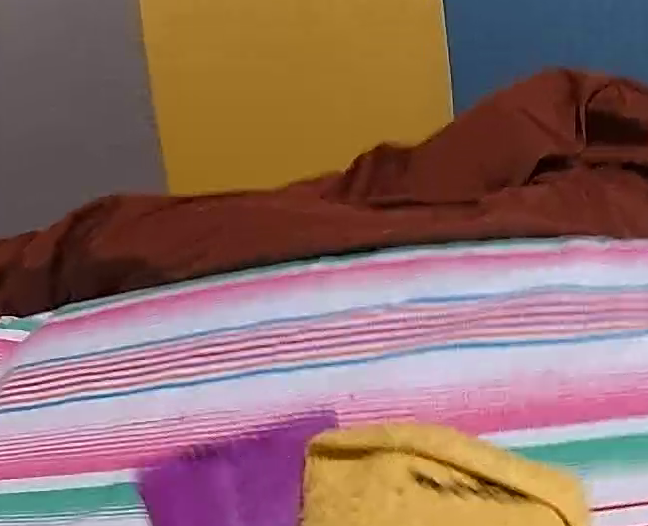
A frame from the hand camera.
What depth would a depth sensor at the camera report for the spot at pixel (100,336)?
a. 12.7 centimeters b. 26.5 centimeters
Answer: b.
What's the depth of the spot at pixel (69,430) in this frame?
a. 21.1 centimeters b. 10.2 centimeters
Answer: a.
Which object, the spot at pixel (150,62) or the spot at pixel (565,327), has more distance to the camera?
a. the spot at pixel (150,62) b. the spot at pixel (565,327)
Answer: a.
Give the depth of the spot at pixel (606,51) relative to the camera.
a. 125.9 centimeters b. 66.7 centimeters c. 35.3 centimeters
Answer: b.
I want to know how far the spot at pixel (62,84) is from the camera.
a. 78.8 centimeters b. 134.3 centimeters
Answer: a.
Roughly how far is the spot at pixel (150,62) from the spot at pixel (565,327) in the actual scene?
a. 202.9 centimeters b. 142.7 centimeters c. 100.3 centimeters d. 70.6 centimeters
Answer: d.
How far off is the spot at pixel (501,159) from whoever took this picture?
a. 16.8 centimeters b. 36.4 centimeters
Answer: b.
